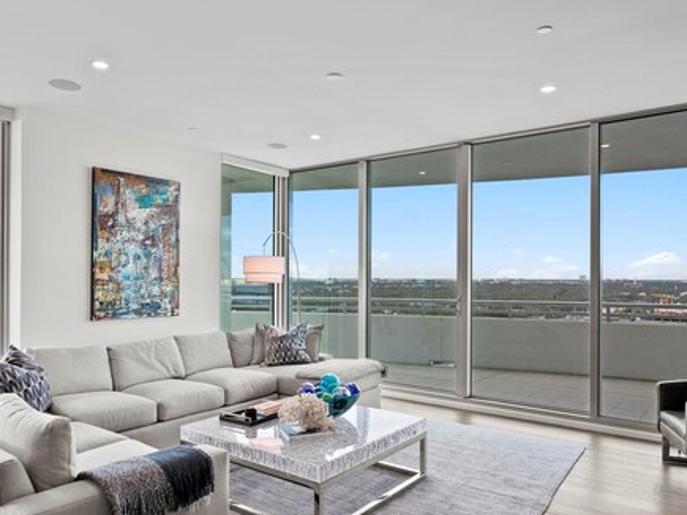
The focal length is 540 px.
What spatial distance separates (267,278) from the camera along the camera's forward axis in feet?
18.9

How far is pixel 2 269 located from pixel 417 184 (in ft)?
13.8

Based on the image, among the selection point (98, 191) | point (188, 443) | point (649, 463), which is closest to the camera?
point (188, 443)

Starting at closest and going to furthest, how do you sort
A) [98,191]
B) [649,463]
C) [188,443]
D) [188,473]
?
[188,473], [188,443], [649,463], [98,191]

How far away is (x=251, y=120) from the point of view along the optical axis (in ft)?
15.7

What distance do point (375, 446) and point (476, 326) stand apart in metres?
2.90

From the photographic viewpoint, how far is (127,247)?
5.08 meters

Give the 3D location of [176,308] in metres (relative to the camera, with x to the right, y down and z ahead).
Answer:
(-1.72, 0.53, 5.52)

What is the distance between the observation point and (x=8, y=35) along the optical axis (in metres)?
3.05

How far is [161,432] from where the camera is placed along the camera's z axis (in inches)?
153

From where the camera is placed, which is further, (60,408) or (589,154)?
(589,154)

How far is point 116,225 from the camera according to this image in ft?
16.4

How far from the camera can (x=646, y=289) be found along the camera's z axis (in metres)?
4.74

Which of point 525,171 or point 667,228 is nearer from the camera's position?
point 667,228

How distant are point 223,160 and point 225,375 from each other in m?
2.61

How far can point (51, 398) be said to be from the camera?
3606 mm

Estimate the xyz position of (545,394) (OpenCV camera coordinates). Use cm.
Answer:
(198, 134, 529)

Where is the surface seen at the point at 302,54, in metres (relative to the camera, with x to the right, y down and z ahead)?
(-0.25, -1.24, 3.31)

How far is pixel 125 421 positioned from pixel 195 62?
2.44 metres

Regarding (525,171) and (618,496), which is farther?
(525,171)

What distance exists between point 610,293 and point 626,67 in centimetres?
217

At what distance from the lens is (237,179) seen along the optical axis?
6.50 meters

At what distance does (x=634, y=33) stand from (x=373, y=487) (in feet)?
10.1
